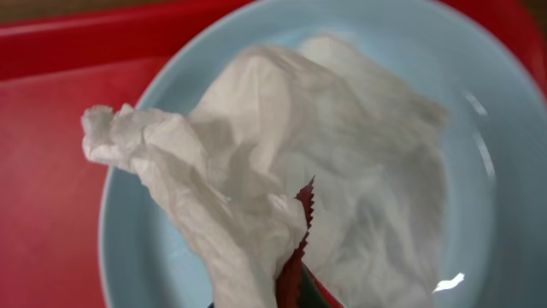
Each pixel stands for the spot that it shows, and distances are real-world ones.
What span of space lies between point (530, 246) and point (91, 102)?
0.194 meters

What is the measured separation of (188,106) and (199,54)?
0.021 m

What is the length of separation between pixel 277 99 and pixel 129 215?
0.071 m

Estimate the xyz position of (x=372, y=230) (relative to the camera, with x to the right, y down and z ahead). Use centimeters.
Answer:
(4.2, 3.2, 11.8)

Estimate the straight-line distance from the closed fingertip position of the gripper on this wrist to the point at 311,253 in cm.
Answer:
2.3

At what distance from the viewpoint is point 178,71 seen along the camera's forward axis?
0.322 ft

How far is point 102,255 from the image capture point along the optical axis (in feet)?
0.306

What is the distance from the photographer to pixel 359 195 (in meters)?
0.119

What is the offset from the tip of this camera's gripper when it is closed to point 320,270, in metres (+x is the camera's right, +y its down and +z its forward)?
(0.020, 0.013, 0.017)

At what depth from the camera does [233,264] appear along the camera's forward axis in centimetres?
6.6

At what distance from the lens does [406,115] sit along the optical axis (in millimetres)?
123

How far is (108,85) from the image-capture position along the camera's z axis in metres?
0.113

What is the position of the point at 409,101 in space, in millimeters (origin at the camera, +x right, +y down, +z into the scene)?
(60, -24, 123)

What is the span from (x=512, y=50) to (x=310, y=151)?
98mm

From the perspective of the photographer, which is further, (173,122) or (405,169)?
(405,169)

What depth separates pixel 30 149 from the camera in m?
0.109

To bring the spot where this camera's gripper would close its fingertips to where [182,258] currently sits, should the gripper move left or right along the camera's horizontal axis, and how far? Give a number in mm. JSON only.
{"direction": "left", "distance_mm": 36}

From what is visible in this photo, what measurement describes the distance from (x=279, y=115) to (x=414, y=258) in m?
0.086

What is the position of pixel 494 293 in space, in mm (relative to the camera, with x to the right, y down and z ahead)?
(98, 61, 122)

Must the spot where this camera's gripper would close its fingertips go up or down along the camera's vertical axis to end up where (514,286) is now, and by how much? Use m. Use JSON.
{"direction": "down", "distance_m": 0.023}

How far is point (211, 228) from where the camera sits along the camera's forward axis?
0.232 feet

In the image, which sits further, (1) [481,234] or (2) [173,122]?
(1) [481,234]

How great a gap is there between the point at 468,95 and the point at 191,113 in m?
0.117

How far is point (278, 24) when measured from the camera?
10.7 cm
